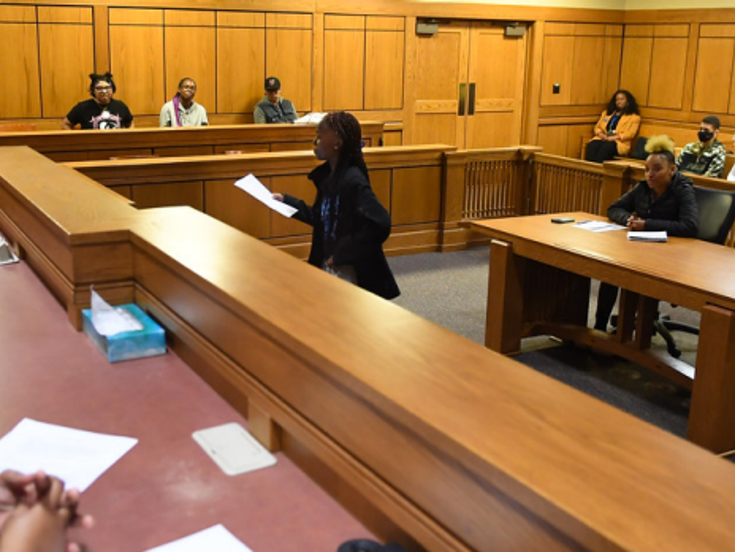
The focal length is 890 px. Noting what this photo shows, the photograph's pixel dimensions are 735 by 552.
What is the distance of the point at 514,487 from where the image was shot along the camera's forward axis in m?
1.26

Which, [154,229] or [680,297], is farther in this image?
[680,297]

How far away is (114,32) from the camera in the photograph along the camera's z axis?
31.4 ft

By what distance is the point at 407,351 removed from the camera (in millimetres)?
1756

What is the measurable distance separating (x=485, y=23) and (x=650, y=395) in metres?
8.38

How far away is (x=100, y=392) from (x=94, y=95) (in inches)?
282

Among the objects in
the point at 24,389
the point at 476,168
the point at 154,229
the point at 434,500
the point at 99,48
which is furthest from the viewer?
the point at 99,48

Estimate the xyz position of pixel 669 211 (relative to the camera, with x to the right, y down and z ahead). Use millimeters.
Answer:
(1711, -364, 5090)

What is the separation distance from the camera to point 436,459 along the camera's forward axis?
1433mm

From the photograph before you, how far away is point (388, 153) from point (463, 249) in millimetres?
1265

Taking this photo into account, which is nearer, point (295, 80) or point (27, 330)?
point (27, 330)

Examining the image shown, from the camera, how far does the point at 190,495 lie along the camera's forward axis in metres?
1.82

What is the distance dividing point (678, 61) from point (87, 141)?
8.21 meters

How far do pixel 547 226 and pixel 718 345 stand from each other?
158 cm

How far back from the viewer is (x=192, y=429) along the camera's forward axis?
7.00 ft

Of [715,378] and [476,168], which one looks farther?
[476,168]

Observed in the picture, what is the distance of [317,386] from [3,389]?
41.8 inches

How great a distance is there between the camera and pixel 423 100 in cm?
1183

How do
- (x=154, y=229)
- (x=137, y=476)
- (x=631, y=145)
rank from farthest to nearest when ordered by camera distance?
(x=631, y=145) → (x=154, y=229) → (x=137, y=476)

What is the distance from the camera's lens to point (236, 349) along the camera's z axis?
2.16 meters

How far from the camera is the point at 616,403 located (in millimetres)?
4661

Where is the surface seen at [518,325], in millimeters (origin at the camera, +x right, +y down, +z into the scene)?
(897, 296, 5310)

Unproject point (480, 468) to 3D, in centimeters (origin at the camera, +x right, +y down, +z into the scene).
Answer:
(17, 28, 132)
